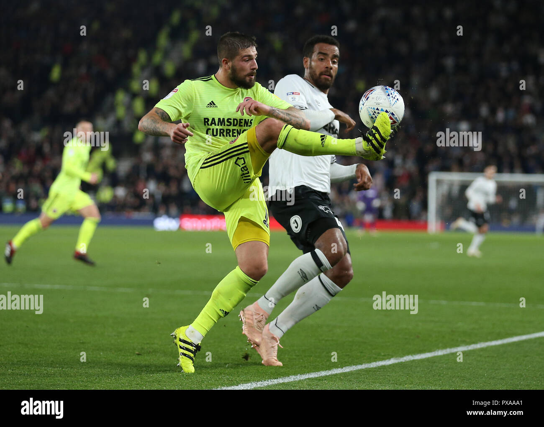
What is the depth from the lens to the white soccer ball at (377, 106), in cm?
510.5
